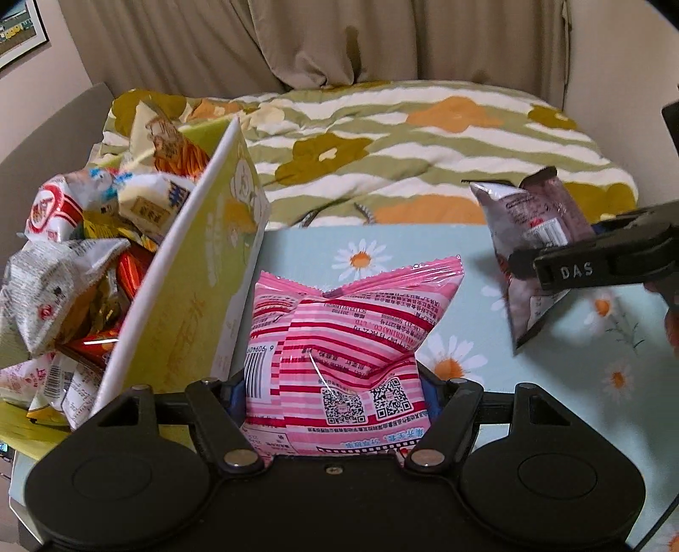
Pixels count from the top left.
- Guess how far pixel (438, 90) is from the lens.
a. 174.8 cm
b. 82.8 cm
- b.
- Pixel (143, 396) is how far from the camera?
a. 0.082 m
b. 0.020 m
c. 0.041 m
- a.
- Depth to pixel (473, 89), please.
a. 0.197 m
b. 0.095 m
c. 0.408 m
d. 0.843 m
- d.
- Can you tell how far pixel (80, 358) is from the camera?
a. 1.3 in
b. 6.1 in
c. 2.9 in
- b.
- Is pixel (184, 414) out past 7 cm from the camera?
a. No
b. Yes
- b.
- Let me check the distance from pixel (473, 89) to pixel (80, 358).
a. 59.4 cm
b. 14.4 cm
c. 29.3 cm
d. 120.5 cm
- d.
